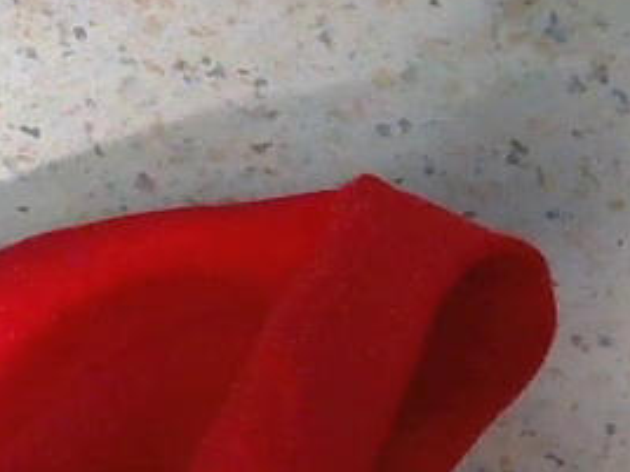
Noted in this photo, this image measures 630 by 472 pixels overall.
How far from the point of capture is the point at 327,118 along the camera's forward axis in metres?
0.137

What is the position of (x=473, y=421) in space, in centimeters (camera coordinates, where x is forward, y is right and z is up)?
(12.4, 2.2, -2.5)

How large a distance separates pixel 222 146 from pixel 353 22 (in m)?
0.027

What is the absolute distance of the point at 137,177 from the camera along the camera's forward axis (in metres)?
0.145

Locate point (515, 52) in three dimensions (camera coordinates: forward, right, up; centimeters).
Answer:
(13.0, 2.8, 2.6)

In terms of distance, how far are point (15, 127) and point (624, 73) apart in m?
0.094

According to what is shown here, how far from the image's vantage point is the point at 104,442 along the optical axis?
0.458ft

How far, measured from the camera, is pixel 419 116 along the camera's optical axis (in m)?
0.133

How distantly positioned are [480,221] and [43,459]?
0.075 meters

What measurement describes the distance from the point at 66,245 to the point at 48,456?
0.033 metres

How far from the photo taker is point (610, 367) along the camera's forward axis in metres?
0.131

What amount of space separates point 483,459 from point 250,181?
0.054m

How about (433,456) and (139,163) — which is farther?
(139,163)

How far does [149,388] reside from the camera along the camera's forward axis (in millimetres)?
139

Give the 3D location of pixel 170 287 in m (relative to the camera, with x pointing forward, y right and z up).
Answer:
(0.140, -0.022, -0.008)

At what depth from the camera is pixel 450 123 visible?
133mm

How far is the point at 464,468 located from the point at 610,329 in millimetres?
30

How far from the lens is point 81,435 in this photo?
140 millimetres

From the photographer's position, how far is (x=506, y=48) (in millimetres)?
130
